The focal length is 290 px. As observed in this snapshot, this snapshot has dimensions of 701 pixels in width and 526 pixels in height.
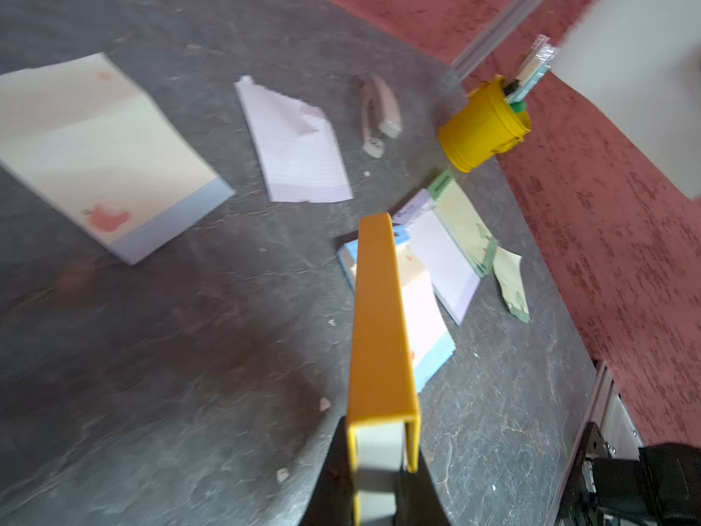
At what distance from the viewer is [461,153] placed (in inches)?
19.31

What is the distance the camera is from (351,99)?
1.280 feet

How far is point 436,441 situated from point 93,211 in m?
0.311

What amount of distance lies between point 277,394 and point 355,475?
0.157 meters

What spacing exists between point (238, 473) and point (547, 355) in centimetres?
49.1

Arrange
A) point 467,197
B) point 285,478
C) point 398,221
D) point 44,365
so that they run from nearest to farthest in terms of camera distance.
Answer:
point 44,365 < point 285,478 < point 398,221 < point 467,197

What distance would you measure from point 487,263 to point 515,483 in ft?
0.814

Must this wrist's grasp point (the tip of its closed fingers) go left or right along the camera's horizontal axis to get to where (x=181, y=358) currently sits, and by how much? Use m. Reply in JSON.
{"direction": "left", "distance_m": 0.108}

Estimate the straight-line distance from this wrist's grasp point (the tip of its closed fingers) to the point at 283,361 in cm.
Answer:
13.7

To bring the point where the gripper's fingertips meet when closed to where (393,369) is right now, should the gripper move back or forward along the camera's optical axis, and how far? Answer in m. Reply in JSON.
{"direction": "back", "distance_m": 0.028}

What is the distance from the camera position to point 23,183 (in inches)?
6.86

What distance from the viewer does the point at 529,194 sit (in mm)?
672

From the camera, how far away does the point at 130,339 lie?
176 mm

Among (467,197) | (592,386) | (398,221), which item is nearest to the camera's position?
(398,221)

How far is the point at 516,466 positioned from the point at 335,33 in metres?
0.579

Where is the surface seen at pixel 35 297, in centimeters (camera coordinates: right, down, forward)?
(-15.8, 1.6, 16.1)

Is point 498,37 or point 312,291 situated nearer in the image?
point 312,291

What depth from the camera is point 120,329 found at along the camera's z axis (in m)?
0.175

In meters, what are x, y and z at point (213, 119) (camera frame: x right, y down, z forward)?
(-0.115, -0.113, 0.257)

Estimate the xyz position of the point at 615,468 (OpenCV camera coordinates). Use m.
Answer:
(0.343, 0.249, 0.359)

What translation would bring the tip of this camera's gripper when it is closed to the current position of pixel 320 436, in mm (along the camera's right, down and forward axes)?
(-28, 67, 120)

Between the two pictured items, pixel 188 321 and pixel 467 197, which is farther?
pixel 467 197

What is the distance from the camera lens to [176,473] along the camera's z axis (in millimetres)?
167

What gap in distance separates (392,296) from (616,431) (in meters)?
0.704

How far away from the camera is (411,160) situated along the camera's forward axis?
427 millimetres

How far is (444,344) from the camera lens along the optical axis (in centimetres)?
31.4
